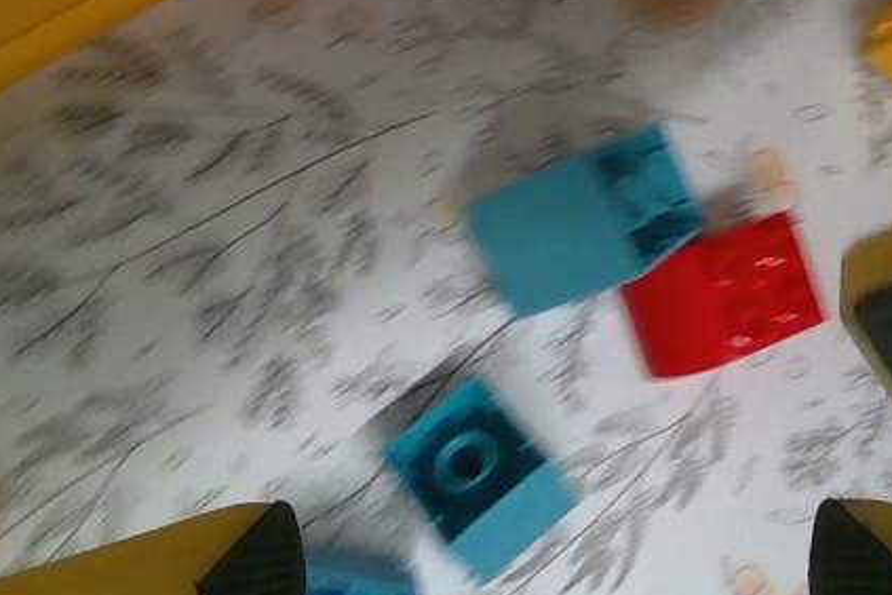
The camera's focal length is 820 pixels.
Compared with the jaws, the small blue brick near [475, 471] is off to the left.
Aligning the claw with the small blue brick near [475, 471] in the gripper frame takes 1.7 centimetres left and 6.1 centimetres down.
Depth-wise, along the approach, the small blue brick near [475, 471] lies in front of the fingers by 8.1 centimetres.
